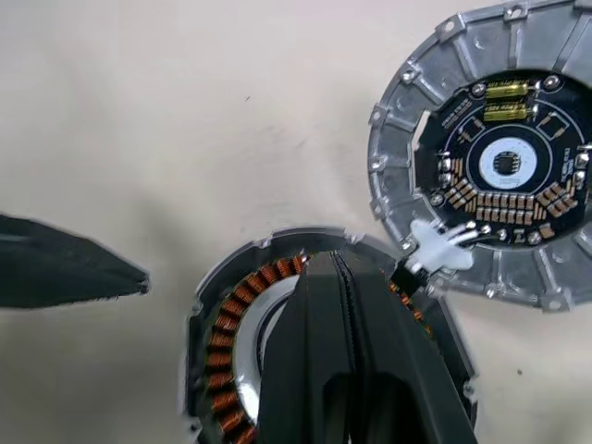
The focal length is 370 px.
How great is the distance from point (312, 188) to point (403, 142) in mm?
62

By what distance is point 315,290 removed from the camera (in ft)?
0.241

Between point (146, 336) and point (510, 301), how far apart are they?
0.114m

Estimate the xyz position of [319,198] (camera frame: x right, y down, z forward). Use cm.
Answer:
(1.3, -1.0, 17.0)

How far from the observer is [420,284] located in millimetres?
119

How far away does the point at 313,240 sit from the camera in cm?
12.8

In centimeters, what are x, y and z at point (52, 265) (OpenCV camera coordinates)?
(-6.1, 1.1, 9.2)

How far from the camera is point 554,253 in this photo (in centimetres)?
9.8

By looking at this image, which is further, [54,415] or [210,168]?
[210,168]

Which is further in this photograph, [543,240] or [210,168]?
[210,168]

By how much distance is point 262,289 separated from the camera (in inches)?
4.67

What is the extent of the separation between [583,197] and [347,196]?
0.092 m

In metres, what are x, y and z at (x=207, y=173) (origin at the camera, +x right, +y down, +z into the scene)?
(-0.040, -0.022, 0.174)

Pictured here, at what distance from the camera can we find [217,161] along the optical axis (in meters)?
0.178

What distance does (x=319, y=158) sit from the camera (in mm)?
184

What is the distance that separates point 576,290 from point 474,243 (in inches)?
1.08

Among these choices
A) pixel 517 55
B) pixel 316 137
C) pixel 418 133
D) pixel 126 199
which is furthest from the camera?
pixel 316 137

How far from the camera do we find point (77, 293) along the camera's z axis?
0.322 feet

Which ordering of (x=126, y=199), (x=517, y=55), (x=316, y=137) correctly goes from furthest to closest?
1. (x=316, y=137)
2. (x=126, y=199)
3. (x=517, y=55)

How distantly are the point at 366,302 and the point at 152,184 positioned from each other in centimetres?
13.0

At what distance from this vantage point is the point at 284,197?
169mm

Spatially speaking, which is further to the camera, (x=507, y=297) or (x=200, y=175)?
(x=200, y=175)
